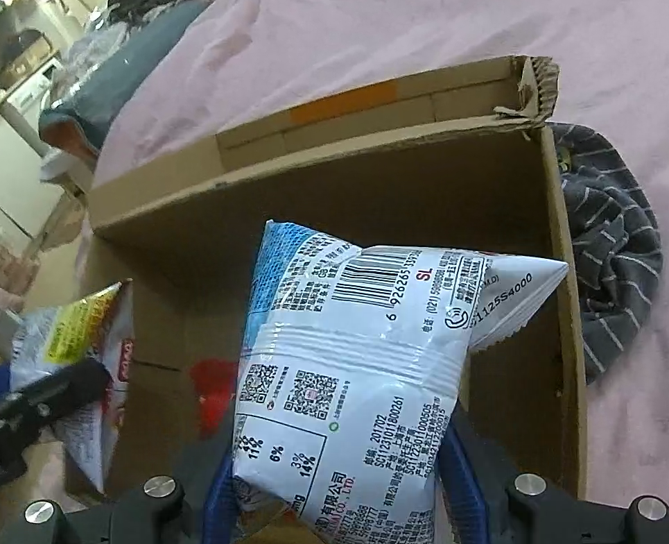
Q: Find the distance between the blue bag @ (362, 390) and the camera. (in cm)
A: I'd estimate 8.4 centimetres.
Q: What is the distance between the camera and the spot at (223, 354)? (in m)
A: 0.303 metres.
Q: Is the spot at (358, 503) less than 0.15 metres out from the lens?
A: Yes
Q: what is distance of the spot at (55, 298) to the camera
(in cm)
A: That's 162.1 centimetres.
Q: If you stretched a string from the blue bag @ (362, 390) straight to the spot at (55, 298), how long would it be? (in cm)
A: Somewhere around 198.9 centimetres.
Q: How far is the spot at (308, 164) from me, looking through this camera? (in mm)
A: 186 millimetres, roughly.
